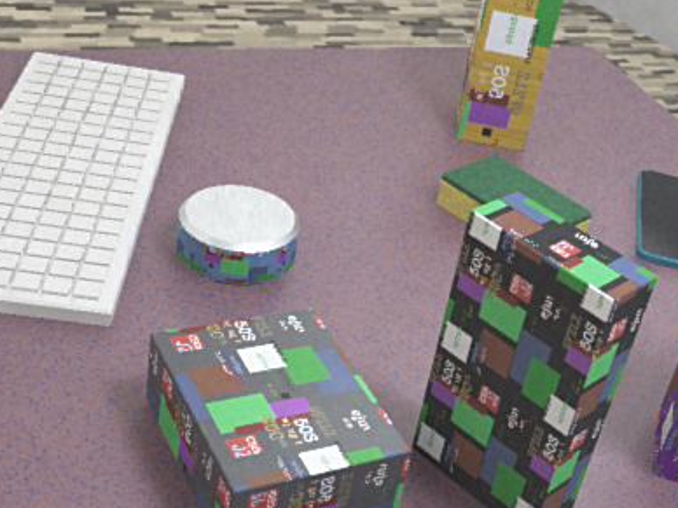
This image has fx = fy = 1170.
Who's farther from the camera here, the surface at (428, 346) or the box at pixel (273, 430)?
the surface at (428, 346)
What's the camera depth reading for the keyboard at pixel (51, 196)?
85.4 cm
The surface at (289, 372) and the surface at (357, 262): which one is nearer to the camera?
the surface at (289, 372)
